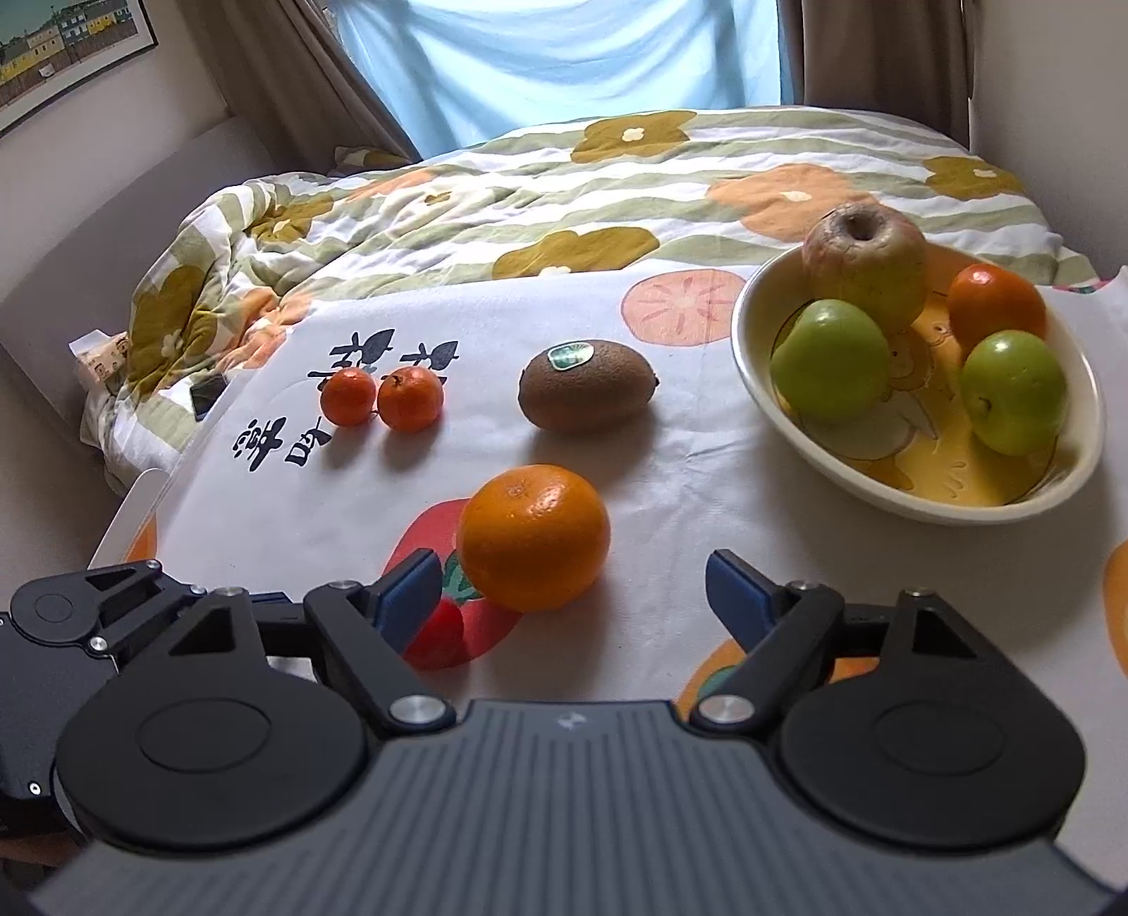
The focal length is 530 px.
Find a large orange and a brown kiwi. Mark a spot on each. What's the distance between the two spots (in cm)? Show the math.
Large orange: pixel (534, 533), depth ≈ 17.8 cm
Brown kiwi: pixel (581, 386), depth ≈ 23.8 cm
Difference across the image ≈ 5.8 cm
Depth difference = 23.8 - 17.8 = 6.0 cm
Total distance = √(difference across the image² + depth difference²) = √(5.8² + 6.0²) = 8.3 cm
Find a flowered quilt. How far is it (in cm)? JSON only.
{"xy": [691, 189], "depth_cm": 80.3}
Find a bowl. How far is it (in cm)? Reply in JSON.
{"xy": [914, 459], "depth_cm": 19.5}
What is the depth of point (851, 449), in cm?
20.8
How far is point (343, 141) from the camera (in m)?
1.486
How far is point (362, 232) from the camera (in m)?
1.022
